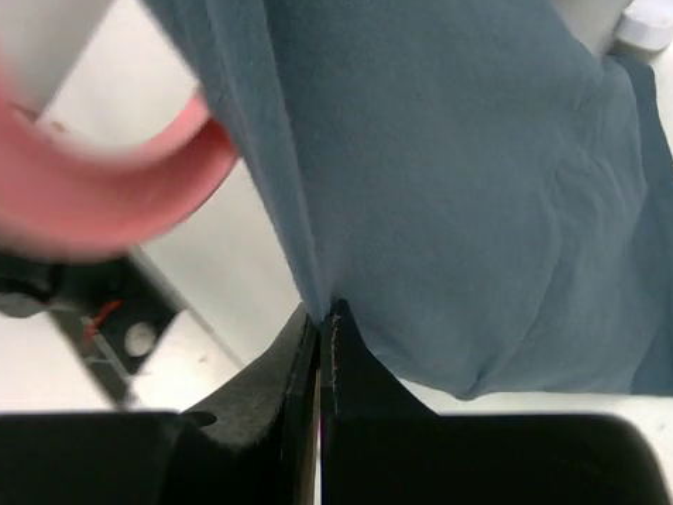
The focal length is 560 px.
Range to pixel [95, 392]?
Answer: roughly 52 cm
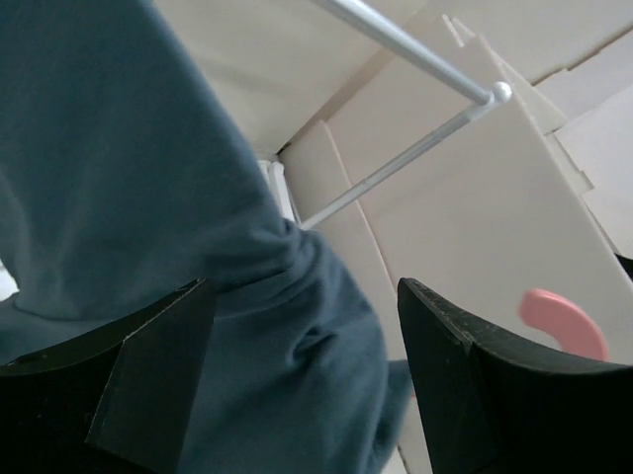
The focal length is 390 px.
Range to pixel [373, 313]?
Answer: roughly 18 cm
